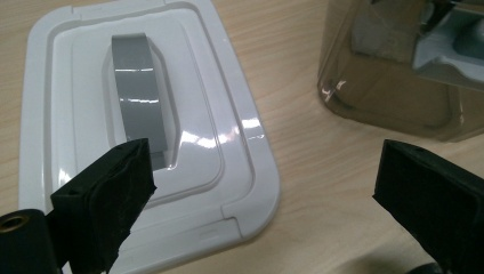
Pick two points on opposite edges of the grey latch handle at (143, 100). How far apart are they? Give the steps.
True span: about 2.5 cm
Edges: (120, 105), (159, 98)
Span in pixels = sqrt((159 - 120)^2 + (105 - 98)^2) = 40 px
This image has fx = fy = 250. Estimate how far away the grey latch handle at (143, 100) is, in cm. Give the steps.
Depth = focal length * true span / span in pixels = 250 * 2.5 / 40 = 15.6 cm
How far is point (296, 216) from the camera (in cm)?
17.1
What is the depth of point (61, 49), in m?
0.22
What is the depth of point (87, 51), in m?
0.22
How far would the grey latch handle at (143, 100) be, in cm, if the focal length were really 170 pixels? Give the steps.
Depth = focal length * true span / span in pixels = 170 * 2.5 / 40 = 10.6 cm
